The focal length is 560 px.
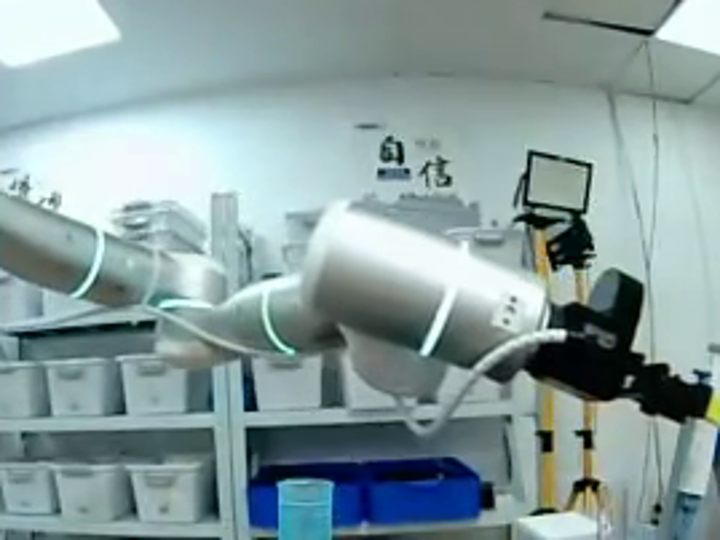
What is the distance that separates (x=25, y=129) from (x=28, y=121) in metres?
0.055

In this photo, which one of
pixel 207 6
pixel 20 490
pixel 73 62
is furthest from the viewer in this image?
pixel 73 62

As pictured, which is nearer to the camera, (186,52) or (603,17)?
(603,17)

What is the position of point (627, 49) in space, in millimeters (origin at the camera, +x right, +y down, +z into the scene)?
(1377, -1208, 2550)

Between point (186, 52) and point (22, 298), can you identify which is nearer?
point (22, 298)

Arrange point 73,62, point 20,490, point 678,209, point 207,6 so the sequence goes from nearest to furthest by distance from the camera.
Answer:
point 20,490 → point 207,6 → point 73,62 → point 678,209

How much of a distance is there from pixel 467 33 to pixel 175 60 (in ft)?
4.612

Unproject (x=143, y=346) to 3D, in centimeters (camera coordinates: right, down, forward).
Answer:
(-100.6, 33.0, 247.7)

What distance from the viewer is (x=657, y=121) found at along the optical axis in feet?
9.639

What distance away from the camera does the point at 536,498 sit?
211.7 centimetres

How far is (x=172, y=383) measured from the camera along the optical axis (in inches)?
79.72

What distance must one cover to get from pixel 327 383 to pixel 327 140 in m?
1.296

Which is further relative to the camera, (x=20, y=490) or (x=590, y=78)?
(x=590, y=78)

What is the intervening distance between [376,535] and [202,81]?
7.865 feet

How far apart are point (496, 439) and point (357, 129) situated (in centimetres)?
166.1

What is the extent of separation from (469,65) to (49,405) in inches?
102.59

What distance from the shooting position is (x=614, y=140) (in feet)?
9.463

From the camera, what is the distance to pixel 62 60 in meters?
2.389

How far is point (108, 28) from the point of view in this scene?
215.2 cm

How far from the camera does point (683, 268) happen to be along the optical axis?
2.721m

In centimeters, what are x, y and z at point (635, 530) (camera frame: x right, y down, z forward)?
(44.3, 37.8, 73.7)

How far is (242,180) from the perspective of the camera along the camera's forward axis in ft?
9.026

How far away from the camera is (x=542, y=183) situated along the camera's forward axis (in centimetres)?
194.4
